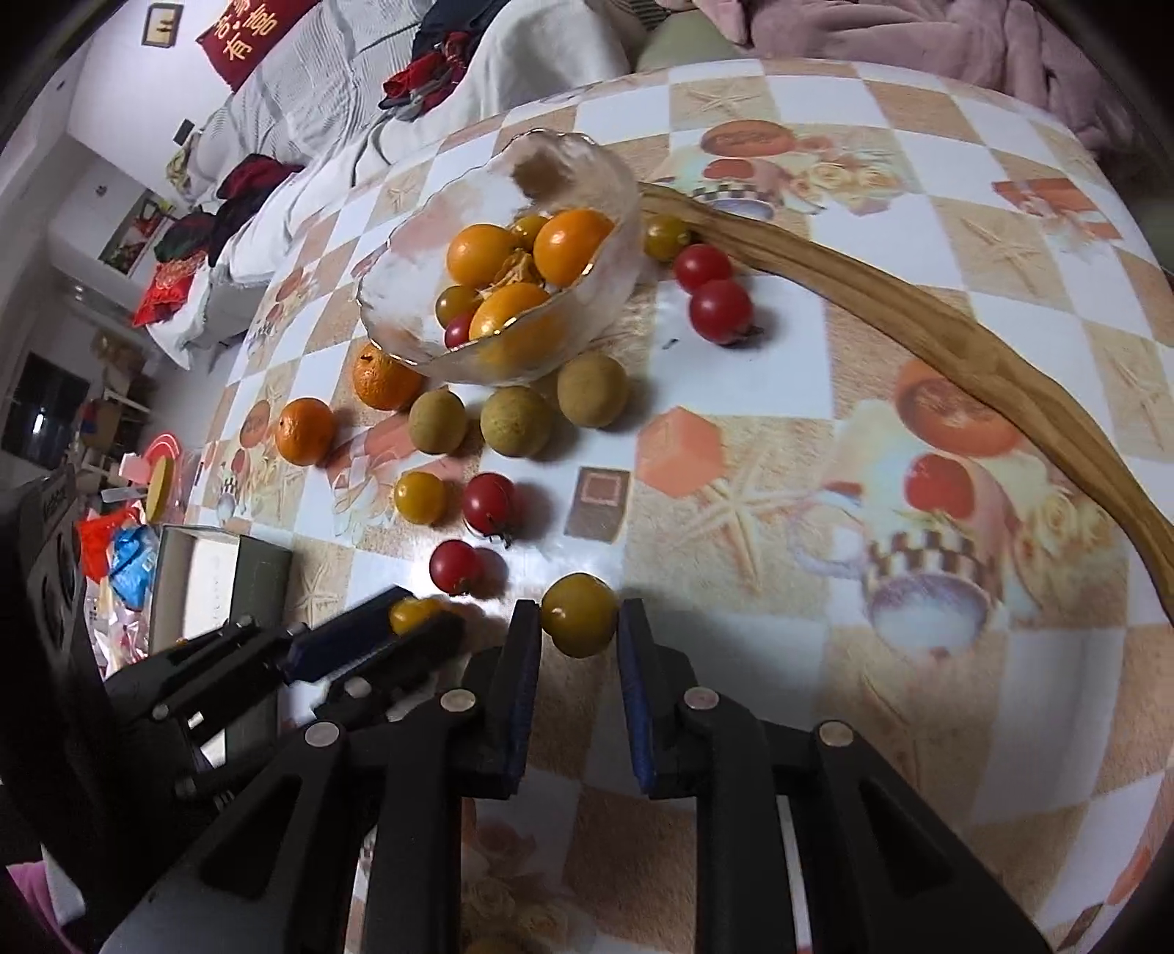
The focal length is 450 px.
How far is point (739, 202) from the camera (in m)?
0.164
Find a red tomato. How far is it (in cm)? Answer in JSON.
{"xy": [698, 266], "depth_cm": 14.4}
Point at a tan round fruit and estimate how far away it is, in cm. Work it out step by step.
Position in the image: (593, 382)
Edges: (593, 351), (593, 427)
Span in pixels = 427 - 351 = 76 px
Physical span ≈ 2.6 cm
Depth = focal length * physical span / span in pixels = 450 * 2.6 / 76 = 15.4 cm
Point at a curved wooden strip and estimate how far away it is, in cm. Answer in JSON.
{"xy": [833, 273], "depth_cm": 12.9}
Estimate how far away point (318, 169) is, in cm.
87.6
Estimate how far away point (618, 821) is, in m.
0.119
